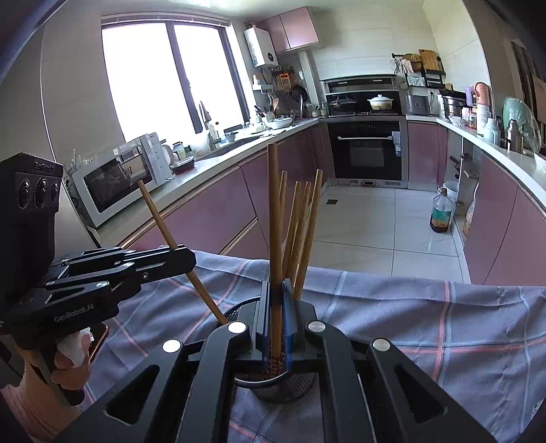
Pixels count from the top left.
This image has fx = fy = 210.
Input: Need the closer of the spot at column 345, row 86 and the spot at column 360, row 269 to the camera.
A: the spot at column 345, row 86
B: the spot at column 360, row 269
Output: B: the spot at column 360, row 269
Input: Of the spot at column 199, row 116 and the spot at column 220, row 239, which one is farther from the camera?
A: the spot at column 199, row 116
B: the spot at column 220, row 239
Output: A: the spot at column 199, row 116
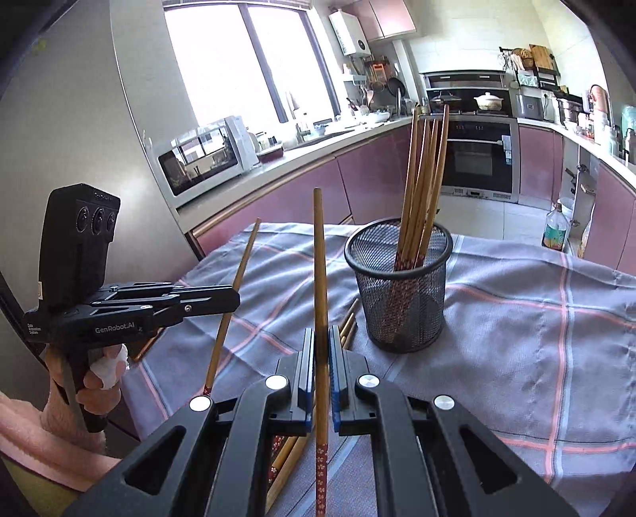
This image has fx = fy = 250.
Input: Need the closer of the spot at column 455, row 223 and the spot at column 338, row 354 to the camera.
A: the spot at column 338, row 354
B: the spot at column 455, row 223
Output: A: the spot at column 338, row 354
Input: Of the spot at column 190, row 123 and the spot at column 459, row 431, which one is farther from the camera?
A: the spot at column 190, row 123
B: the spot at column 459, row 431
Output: A: the spot at column 190, row 123
